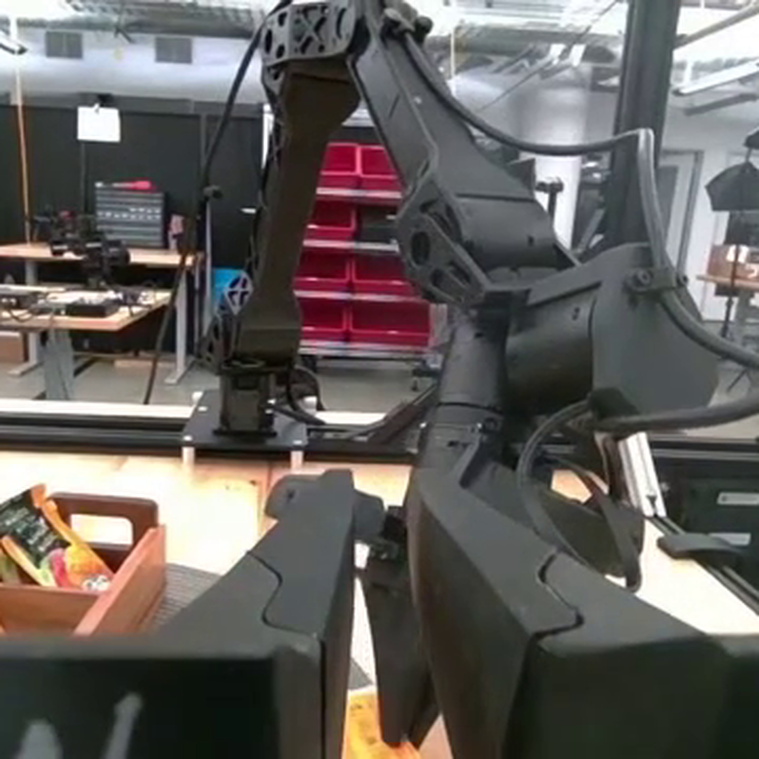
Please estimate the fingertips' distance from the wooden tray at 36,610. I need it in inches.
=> 11.4
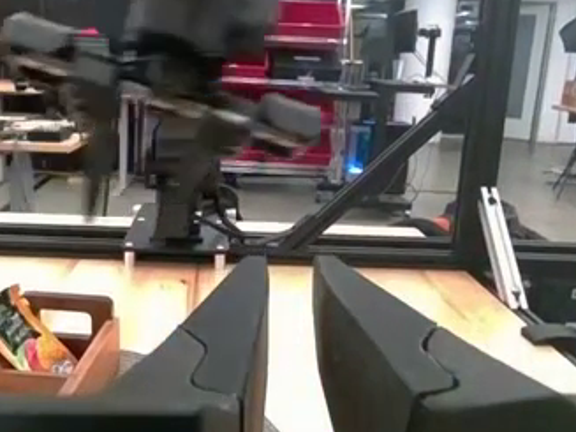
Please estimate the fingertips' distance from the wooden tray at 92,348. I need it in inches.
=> 11.6
